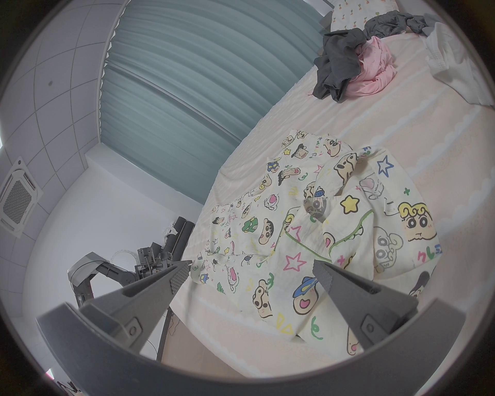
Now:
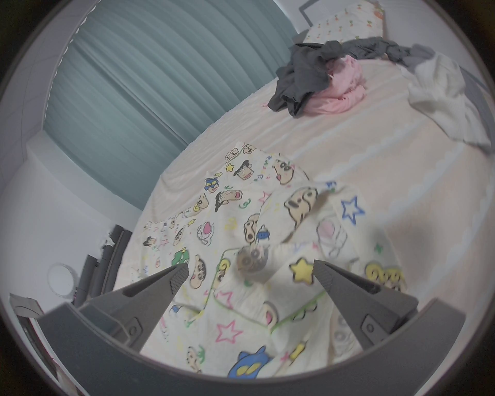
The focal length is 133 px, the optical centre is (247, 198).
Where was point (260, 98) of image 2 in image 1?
[304, 87]
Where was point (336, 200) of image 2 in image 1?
[374, 162]
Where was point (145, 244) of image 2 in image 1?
[213, 222]
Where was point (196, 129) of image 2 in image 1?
[246, 125]
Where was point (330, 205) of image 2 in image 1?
[369, 166]
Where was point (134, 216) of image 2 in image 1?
[197, 209]
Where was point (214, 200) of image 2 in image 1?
[277, 177]
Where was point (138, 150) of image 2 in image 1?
[196, 150]
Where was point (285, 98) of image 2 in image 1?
[327, 86]
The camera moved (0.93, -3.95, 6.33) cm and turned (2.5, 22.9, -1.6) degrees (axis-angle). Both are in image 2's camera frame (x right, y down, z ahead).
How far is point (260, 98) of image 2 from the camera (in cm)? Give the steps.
Match in image 1: (304, 87)
Lens distortion: too large to triangulate
Depth: about 61.0 cm
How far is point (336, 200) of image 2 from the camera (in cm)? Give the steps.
Match in image 1: (374, 162)
Lens distortion: too large to triangulate
Depth: about 12.7 cm
